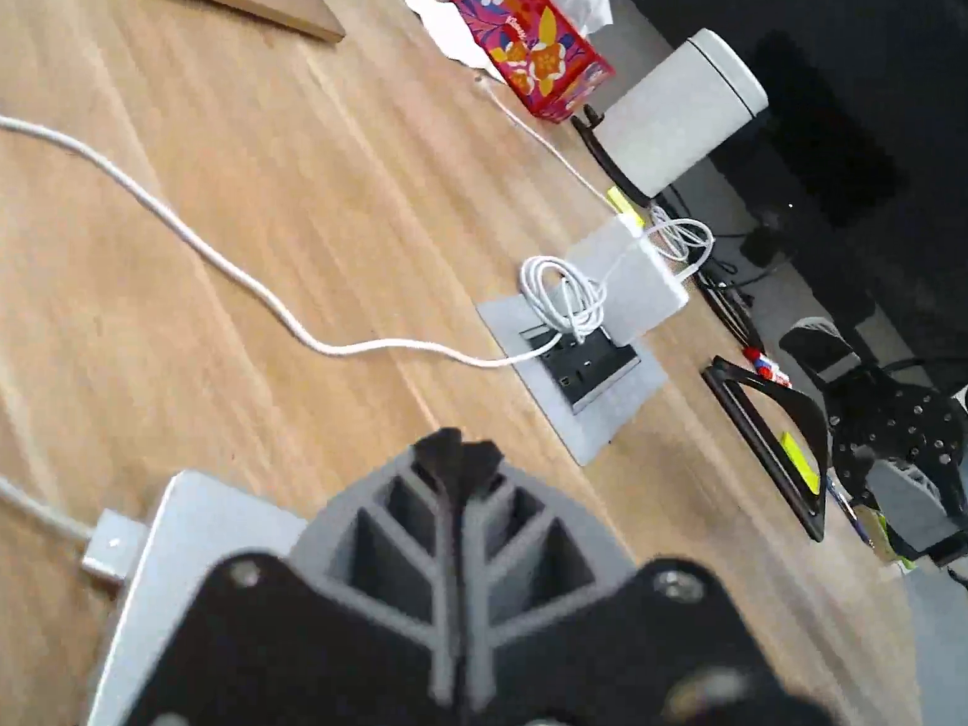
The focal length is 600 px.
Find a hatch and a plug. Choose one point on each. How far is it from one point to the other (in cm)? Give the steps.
Hatch: pixel (595, 404), depth: about 42.6 cm
Plug: pixel (114, 546), depth: about 14.6 cm
Difference across the image: about 18.6 cm
Depth difference = 42.6 - 14.6 = 28.0 cm
Straight-line distance = sqrt(difference across the image^2 + depth difference^2) = sqrt(18.6^2 + 28.0^2) = 33.6 cm
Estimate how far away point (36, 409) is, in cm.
16.4
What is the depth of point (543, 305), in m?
0.441
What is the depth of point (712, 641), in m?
0.064
